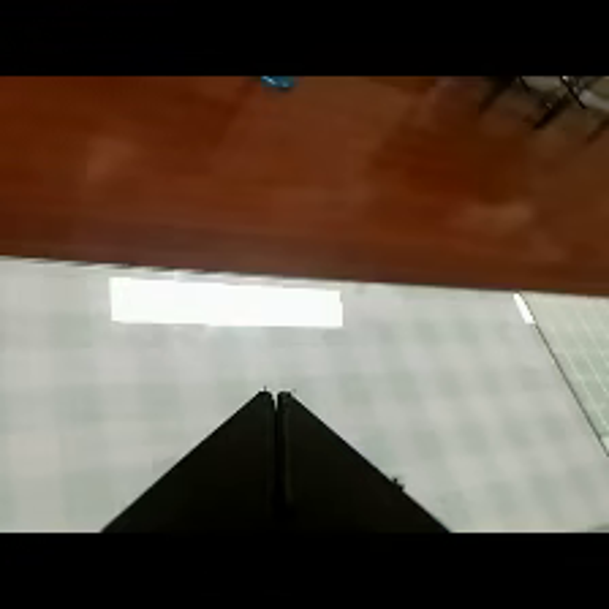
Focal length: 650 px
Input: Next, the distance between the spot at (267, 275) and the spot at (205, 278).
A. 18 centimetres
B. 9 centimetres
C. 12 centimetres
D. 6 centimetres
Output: B
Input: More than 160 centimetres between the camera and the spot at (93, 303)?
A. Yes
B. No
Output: B
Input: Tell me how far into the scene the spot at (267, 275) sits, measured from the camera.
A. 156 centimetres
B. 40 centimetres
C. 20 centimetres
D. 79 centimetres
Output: D
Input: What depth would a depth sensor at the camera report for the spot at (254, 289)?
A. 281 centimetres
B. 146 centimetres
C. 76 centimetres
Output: C
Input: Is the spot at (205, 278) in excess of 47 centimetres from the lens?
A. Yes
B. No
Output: A
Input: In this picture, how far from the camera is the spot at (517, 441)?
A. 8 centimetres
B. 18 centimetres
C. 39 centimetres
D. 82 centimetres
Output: D
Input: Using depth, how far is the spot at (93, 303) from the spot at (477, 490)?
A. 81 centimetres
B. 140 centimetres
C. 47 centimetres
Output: C
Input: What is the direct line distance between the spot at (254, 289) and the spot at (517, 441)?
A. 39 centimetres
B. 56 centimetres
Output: A
